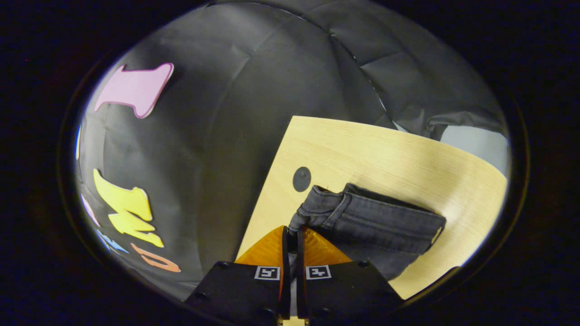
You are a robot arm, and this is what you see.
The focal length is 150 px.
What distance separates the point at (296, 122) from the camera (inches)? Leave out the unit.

16.5

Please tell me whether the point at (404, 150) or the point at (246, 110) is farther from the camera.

point at (246, 110)

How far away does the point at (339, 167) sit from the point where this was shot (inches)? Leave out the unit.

9.9

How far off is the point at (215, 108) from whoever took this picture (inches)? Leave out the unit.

13.0

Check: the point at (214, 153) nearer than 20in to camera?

Yes

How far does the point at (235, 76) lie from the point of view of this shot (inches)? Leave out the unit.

12.6

